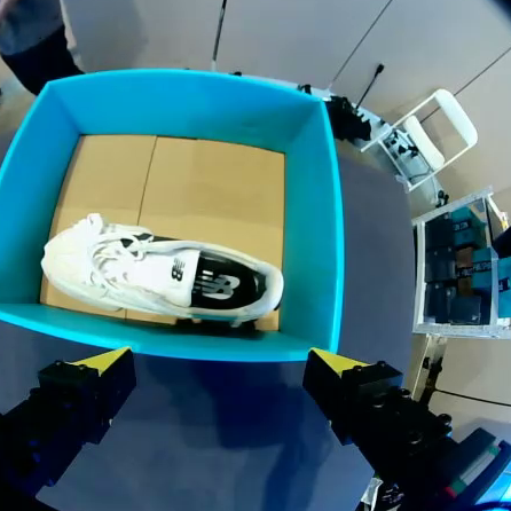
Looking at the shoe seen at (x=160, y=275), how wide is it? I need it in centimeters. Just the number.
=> 7.1
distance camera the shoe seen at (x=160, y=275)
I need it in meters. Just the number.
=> 0.217
